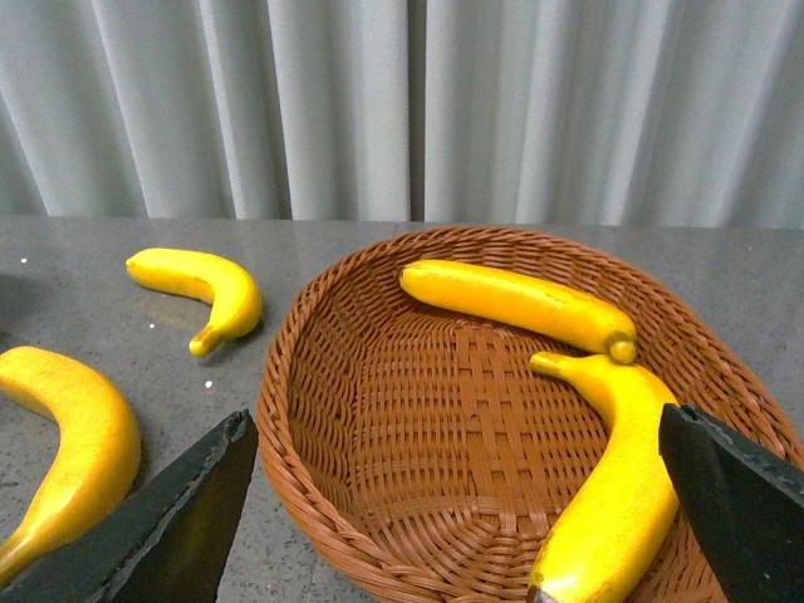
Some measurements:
> Advance the TCP 30cm along its approach direction: would it remain short of the brown woven wicker basket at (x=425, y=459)?
nope
> How much space is there between your fingertips and the smooth bright-yellow banana at (x=543, y=307), in centimeters?
about 28.3cm
